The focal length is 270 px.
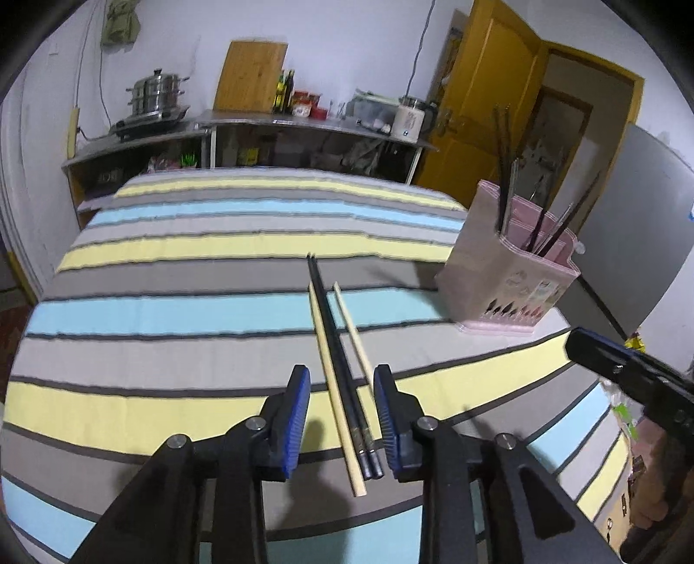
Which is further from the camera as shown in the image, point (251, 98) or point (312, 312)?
point (251, 98)

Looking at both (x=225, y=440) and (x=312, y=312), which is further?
(x=312, y=312)

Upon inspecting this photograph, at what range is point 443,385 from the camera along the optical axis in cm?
21.8

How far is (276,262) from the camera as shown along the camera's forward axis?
28.2cm

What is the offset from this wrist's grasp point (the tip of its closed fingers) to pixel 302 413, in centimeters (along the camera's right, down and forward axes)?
(-1.5, 0.7, -3.6)

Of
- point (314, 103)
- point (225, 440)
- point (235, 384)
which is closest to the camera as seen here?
point (225, 440)

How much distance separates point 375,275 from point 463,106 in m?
1.51

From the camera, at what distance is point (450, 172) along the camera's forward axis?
1.46 meters

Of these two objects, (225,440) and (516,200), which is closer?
(225,440)

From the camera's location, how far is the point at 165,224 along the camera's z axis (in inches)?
11.45

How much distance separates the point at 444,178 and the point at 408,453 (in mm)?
1757

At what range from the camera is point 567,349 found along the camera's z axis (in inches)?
4.50

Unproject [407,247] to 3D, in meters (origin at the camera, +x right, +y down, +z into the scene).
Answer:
(0.089, -0.079, 0.366)

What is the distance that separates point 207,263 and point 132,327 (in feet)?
0.35

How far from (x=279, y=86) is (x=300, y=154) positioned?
43.2 centimetres

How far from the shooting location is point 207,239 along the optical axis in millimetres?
286

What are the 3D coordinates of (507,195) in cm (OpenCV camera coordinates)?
(14.4, -9.6, 19.0)

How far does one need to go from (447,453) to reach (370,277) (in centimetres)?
24.6

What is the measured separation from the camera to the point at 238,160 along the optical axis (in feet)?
3.93

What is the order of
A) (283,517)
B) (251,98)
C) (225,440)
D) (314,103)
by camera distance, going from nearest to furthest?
(225,440) → (283,517) → (251,98) → (314,103)

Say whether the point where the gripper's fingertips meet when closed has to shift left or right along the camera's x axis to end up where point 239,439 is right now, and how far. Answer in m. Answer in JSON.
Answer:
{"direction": "left", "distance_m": 0.032}

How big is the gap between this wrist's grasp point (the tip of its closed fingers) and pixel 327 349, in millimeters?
90

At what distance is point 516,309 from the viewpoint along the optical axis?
261mm

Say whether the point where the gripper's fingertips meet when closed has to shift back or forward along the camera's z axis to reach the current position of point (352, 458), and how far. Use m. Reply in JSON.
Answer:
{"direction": "forward", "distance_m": 0.029}

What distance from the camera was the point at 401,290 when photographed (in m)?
0.29

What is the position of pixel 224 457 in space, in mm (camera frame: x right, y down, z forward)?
(-34, 44, 61)

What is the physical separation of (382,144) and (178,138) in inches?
44.79
